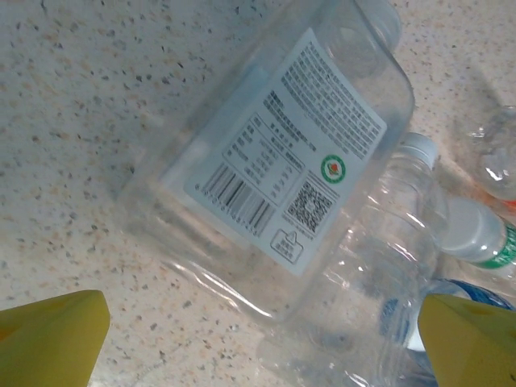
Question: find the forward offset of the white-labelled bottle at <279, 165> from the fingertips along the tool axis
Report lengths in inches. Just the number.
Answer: 2

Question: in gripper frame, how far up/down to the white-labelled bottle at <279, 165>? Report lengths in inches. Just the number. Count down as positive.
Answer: -1

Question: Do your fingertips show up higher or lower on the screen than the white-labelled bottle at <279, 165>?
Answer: Lower.

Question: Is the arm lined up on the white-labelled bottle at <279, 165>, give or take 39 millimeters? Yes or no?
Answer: Yes.

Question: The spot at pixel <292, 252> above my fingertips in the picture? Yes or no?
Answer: Yes.

